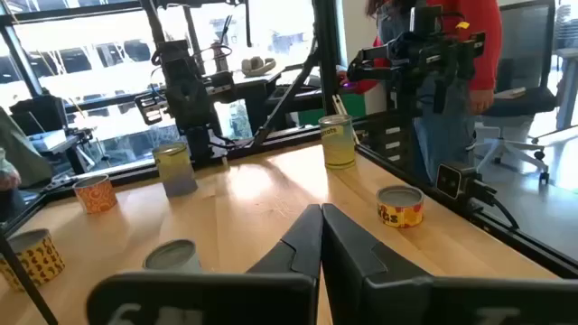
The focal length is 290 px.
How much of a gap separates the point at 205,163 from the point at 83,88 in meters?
2.985

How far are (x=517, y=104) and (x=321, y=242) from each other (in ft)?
8.602

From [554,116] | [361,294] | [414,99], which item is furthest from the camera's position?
[554,116]

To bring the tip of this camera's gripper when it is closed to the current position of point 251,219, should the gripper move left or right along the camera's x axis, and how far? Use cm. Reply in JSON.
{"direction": "left", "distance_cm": 7.5}

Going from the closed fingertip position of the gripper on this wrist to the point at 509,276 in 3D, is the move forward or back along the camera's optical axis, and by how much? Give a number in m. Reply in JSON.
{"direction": "forward", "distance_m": 0.185}

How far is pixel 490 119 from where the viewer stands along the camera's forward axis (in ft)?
7.501

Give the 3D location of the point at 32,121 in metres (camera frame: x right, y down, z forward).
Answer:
(-1.862, -0.314, 2.075)

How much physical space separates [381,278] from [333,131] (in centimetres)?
53.6

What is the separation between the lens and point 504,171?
89.98 inches

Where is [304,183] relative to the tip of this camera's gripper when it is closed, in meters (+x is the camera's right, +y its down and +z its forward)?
(0.016, 0.017, 0.460)

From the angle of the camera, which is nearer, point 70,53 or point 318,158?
point 318,158

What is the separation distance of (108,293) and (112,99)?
3547mm

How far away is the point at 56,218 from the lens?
23.48 inches

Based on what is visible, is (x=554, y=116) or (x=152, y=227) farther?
(x=554, y=116)

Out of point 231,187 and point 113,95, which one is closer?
point 231,187

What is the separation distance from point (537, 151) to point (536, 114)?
17.21 inches

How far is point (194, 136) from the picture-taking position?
72.0cm

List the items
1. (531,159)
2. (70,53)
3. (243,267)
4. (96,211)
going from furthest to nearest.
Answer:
(70,53), (531,159), (96,211), (243,267)

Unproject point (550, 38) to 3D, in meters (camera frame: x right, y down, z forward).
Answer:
(1.881, -0.921, 2.102)

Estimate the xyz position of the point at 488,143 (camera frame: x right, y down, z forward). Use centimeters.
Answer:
(169.4, -18.3, 249.3)

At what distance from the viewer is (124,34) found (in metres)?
2.923

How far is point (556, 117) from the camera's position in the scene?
2.431 m

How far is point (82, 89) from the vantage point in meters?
2.928

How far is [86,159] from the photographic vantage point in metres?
2.028

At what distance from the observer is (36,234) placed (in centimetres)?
41.3

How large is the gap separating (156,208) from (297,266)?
1.882 ft

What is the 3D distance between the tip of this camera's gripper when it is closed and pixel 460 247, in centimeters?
31.1
